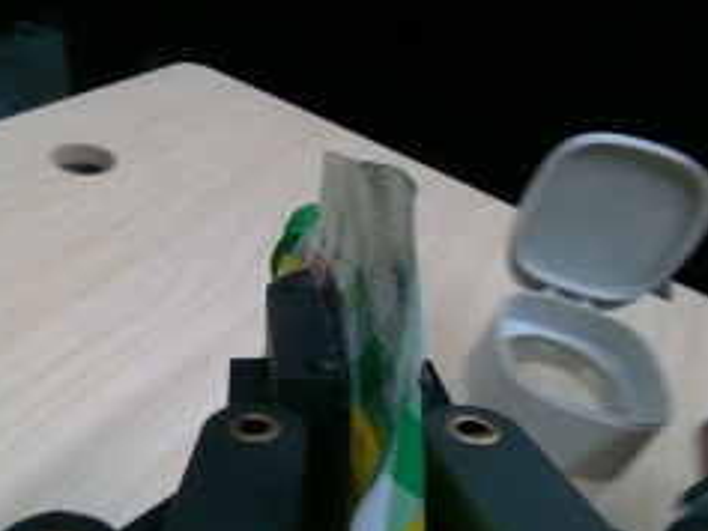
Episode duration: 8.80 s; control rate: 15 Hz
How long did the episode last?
8.80 s
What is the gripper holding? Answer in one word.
Wrapper
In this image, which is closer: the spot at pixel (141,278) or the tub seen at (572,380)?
The tub seen at (572,380).
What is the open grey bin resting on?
The open grey bin is on the light wood table.
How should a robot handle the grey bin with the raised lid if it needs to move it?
Grip it by its sturdy body rather than the hinged lid, and keep it upright.
